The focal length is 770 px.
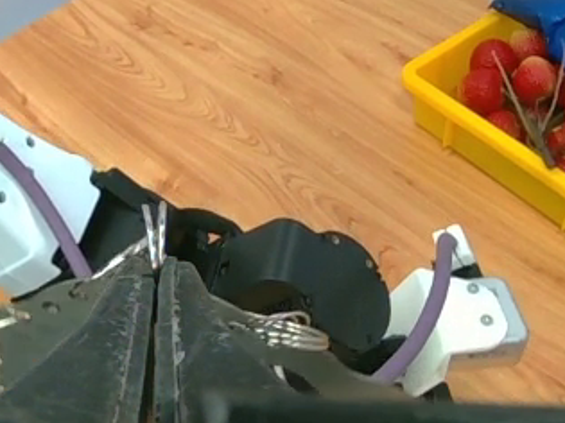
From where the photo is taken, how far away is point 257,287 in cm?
35.8

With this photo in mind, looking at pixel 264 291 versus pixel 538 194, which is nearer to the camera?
pixel 264 291

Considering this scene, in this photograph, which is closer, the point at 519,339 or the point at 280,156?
the point at 519,339

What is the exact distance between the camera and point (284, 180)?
0.712 metres

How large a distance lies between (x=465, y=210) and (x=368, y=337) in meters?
0.347

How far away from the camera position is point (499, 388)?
585 millimetres

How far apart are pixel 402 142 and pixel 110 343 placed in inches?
25.95

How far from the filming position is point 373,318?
36.6 centimetres

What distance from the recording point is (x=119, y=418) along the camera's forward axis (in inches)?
2.88

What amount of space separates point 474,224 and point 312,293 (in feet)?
1.167

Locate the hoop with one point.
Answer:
(153, 232)

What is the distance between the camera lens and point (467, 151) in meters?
0.706

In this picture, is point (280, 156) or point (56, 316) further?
point (280, 156)

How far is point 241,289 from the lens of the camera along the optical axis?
0.365m

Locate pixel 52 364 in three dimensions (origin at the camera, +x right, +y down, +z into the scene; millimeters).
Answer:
(-27, 18, 88)

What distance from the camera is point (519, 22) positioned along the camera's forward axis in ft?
2.381

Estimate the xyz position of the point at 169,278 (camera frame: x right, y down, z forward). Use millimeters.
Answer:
(-19, 11, 127)

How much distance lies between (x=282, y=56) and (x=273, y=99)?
67 millimetres
